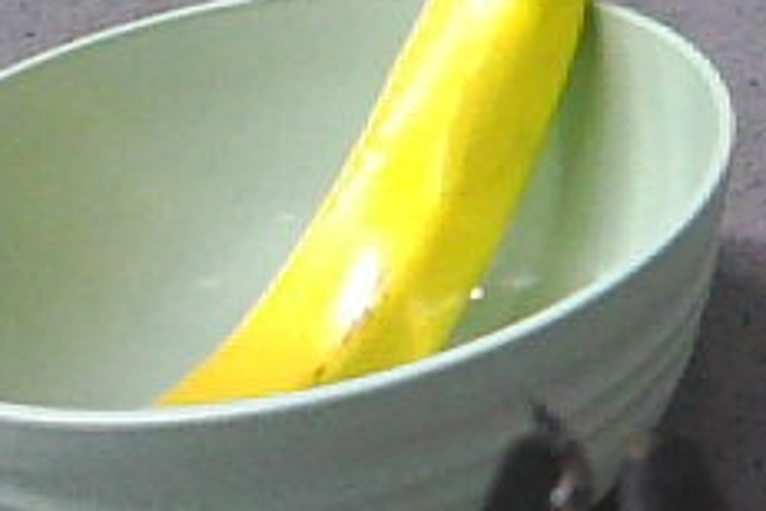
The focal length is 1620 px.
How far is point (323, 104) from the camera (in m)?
0.443
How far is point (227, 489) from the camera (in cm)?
27.3
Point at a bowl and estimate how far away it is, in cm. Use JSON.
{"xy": [64, 230], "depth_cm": 41.2}
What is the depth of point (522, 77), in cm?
39.6
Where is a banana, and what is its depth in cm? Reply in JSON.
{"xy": [373, 287], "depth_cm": 38.2}
